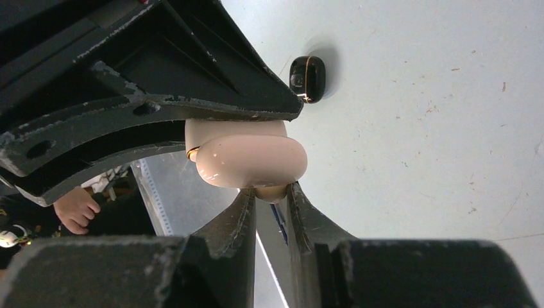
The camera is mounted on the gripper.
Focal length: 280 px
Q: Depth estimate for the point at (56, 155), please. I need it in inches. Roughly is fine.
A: 3 in.
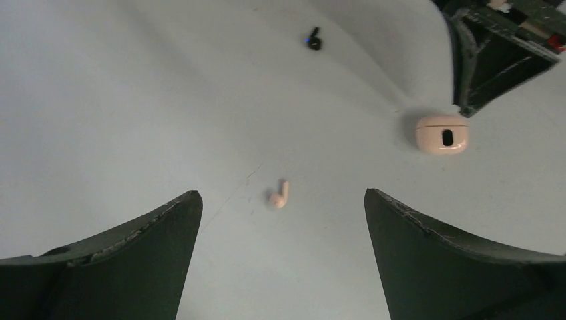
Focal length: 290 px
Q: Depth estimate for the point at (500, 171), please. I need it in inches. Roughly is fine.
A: 13 in.
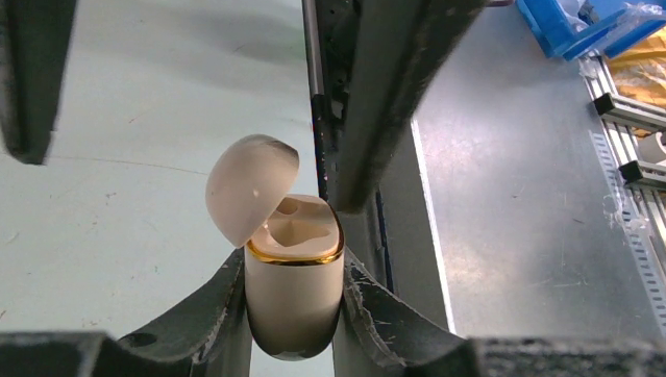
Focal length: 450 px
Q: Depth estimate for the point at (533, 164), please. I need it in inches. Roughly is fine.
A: 24 in.
